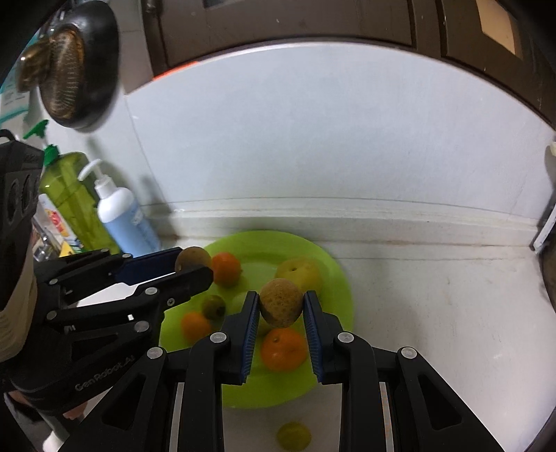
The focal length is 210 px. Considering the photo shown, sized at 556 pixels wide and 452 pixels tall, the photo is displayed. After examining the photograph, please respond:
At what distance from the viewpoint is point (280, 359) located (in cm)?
15.8

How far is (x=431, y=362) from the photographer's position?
0.156 meters

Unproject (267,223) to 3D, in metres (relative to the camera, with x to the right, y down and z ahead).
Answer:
(-0.018, -0.020, 0.290)

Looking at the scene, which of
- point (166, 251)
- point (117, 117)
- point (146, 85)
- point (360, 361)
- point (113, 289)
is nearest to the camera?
point (360, 361)

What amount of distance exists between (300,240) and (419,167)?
0.587 feet

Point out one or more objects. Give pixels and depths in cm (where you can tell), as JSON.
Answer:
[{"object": "blue pump bottle", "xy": [122, 219], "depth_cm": 22.1}, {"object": "small lime", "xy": [294, 436]}, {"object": "yellow-green apple", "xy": [301, 273], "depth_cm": 20.2}, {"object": "small dark green fruit", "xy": [214, 307], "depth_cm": 21.1}, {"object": "white counter", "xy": [434, 313], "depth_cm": 19.4}, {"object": "green dish-soap bottle", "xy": [73, 194]}]

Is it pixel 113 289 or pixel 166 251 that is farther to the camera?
pixel 113 289

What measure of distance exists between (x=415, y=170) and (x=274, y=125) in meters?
0.173

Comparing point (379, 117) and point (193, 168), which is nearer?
point (379, 117)

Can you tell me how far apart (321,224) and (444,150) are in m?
0.190

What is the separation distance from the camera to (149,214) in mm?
324

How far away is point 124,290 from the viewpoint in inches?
10.57

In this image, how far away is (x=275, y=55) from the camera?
0.487 feet

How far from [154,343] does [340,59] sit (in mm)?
249

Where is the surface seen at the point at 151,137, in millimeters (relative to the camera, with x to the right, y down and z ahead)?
(-173, -135, 225)

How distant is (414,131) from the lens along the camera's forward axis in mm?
177

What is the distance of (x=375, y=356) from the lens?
6.4 centimetres

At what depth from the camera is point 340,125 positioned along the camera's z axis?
194mm
